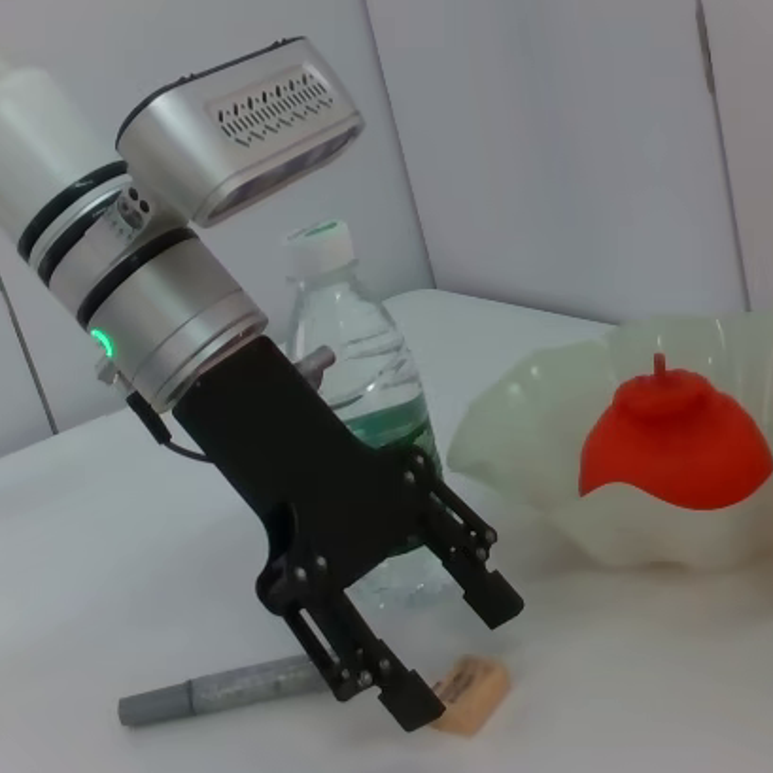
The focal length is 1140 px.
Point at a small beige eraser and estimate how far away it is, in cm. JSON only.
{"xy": [475, 687], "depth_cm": 44.1}
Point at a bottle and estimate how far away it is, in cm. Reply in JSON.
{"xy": [371, 386], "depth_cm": 50.3}
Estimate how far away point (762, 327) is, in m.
0.610
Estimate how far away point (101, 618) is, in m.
0.593
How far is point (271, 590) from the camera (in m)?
0.392
